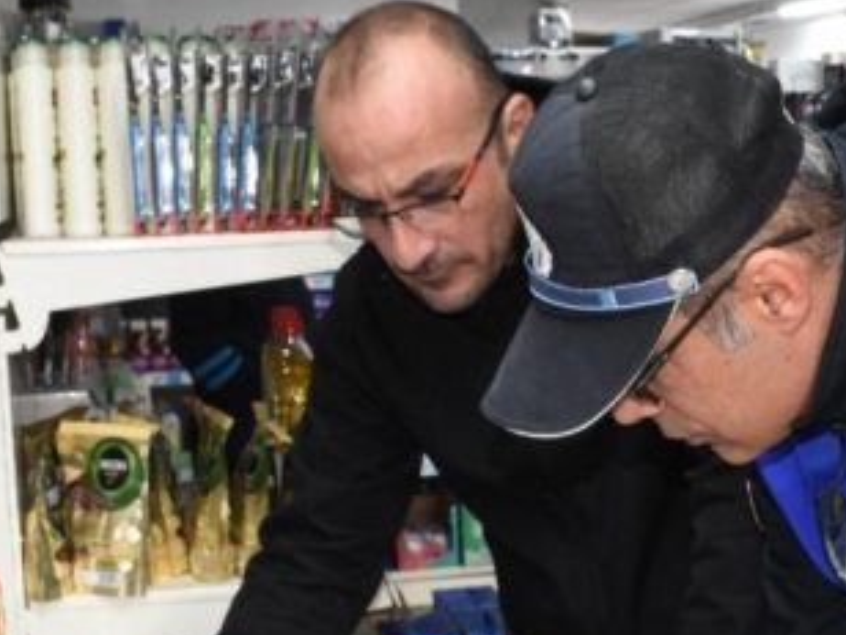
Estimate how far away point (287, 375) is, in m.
3.737
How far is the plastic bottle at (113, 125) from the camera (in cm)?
319.5
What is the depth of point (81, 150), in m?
3.172
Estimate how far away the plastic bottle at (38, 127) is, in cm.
316.6
